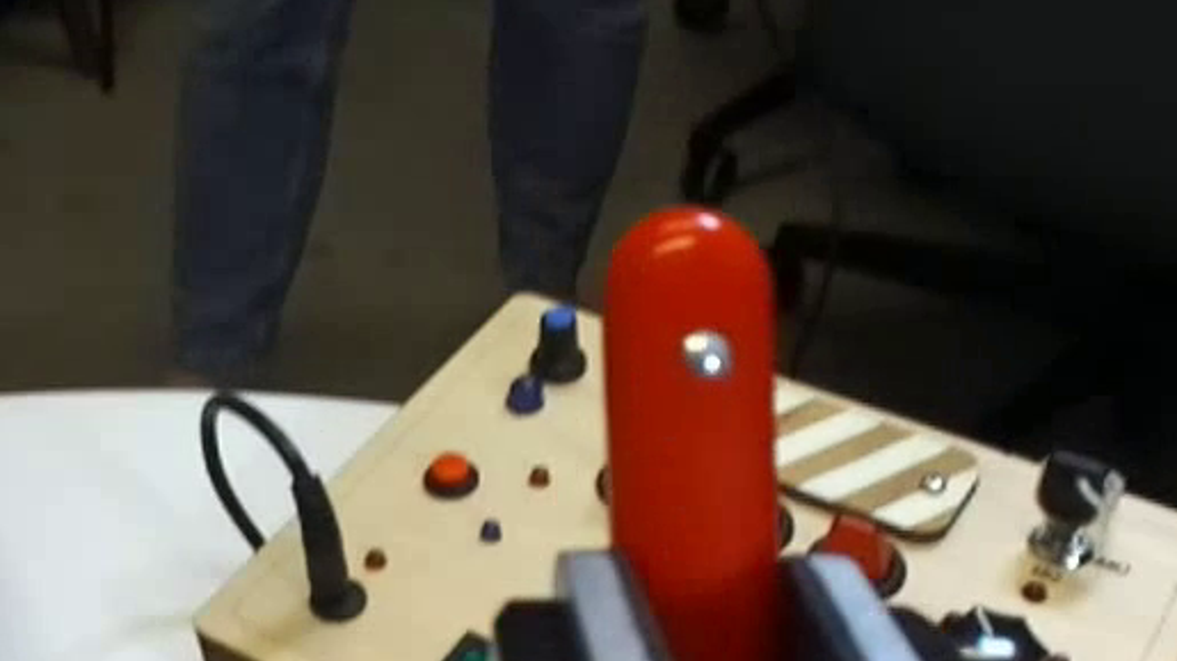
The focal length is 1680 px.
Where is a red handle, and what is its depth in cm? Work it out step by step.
Pixel: (693, 421)
Endpoints: (615, 542), (777, 538)
Apparent size = √((777 - 615)² + (542 - 538)²) = 162 px
Physical size ≈ 1.6 cm
Depth = focal length × physical size / apparent size = 1680 × 1.6 / 162 = 16.6 cm
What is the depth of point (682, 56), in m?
1.914
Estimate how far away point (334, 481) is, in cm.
43.5
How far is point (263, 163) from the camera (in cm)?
131.6
